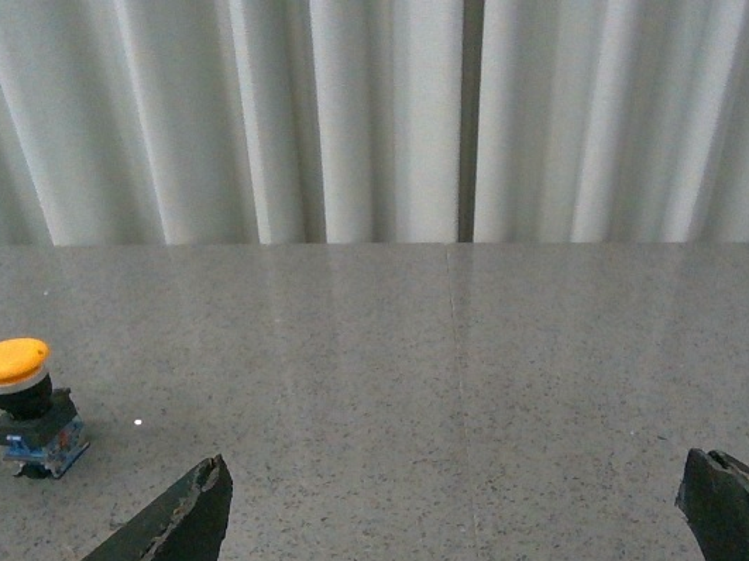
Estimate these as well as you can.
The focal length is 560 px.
Q1. The yellow button at (21, 409): nearer than 100 mm to the end effector's fingertips?
A1. no

